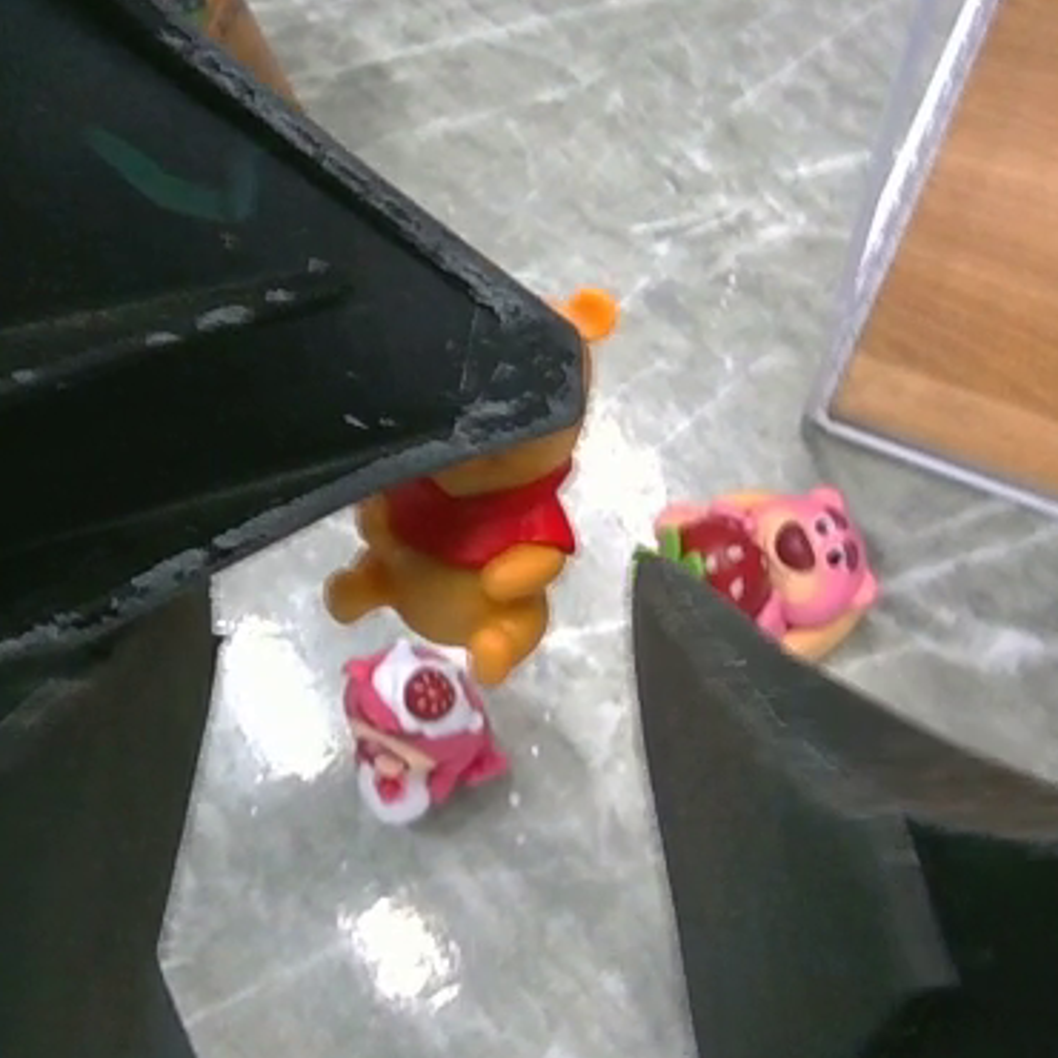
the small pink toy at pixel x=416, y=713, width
About 3.8 cm.
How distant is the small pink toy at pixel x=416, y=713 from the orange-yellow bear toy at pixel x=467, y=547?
About 15.1 cm.
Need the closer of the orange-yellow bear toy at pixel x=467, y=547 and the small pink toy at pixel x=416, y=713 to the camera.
The orange-yellow bear toy.
